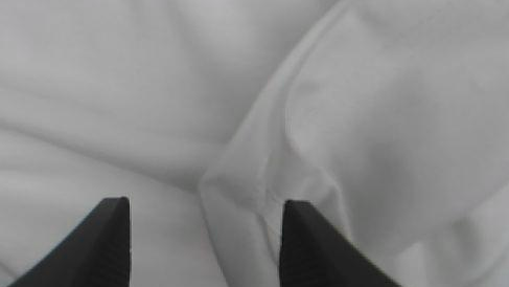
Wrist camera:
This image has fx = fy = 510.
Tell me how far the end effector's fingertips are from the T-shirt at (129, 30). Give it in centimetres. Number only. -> 6.5
